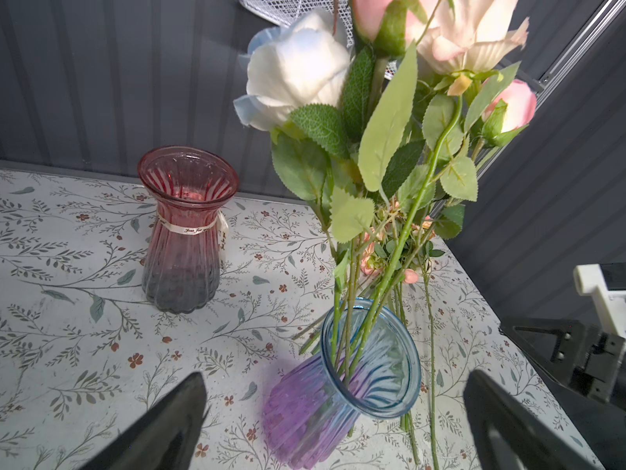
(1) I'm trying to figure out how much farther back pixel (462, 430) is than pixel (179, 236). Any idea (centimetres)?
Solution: Around 12.0 centimetres deeper.
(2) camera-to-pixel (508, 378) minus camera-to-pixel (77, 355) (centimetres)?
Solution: Something like 21.2 centimetres.
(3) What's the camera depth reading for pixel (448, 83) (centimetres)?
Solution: About 19.7 centimetres.
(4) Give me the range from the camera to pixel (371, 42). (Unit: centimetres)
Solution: Maybe 16.5 centimetres.
